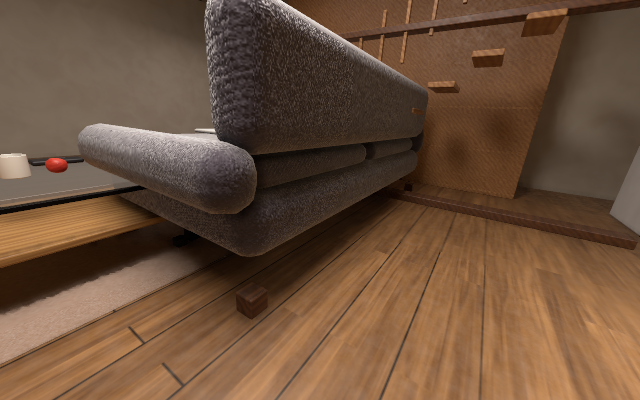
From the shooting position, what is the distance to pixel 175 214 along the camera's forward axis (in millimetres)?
1181

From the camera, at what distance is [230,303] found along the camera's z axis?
1120 mm

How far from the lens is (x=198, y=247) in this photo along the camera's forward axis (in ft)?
5.10

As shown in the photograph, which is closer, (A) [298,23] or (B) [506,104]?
(A) [298,23]

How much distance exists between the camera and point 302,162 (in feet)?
3.98

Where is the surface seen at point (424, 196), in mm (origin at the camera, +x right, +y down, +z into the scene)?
(1126, -38, 2671)

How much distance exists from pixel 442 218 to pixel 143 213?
90.75 inches

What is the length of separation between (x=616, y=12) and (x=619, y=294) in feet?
11.93

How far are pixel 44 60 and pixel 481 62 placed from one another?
581.4cm

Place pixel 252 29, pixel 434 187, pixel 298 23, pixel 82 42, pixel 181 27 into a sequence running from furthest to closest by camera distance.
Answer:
pixel 181 27 → pixel 82 42 → pixel 434 187 → pixel 298 23 → pixel 252 29

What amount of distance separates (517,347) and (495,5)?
342.1 cm

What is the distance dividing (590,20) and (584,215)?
2.45 m

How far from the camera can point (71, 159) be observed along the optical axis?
147.6cm

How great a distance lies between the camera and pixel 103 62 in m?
4.26

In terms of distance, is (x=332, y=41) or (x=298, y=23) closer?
(x=298, y=23)

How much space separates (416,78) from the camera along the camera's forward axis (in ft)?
10.84

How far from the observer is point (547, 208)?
276.9 centimetres

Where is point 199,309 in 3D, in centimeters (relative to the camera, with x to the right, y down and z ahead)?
(-52.3, 47.5, 107.6)

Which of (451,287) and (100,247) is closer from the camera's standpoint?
(451,287)

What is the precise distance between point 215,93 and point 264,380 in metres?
0.95

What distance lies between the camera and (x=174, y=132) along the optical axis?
5.47 metres

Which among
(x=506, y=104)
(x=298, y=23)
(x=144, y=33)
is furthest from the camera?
(x=144, y=33)

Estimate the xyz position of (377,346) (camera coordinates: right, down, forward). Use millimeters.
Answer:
(220, 559, 947)
